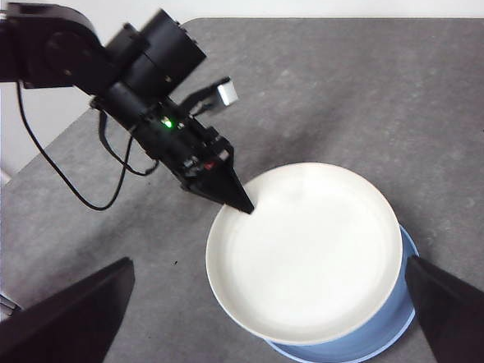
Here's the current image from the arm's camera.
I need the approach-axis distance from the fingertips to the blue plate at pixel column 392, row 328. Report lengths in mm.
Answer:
190 millimetres.
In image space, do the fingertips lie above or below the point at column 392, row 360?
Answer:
Above.
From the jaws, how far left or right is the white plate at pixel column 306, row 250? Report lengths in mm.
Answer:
Right 38 millimetres.
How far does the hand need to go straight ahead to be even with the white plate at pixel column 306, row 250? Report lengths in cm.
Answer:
23 centimetres.
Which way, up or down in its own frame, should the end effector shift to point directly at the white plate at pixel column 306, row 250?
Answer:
Down.
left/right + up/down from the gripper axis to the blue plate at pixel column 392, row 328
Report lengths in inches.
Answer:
Right 5 inches; down 8 inches.
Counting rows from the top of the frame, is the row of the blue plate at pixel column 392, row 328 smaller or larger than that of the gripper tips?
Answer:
Larger.
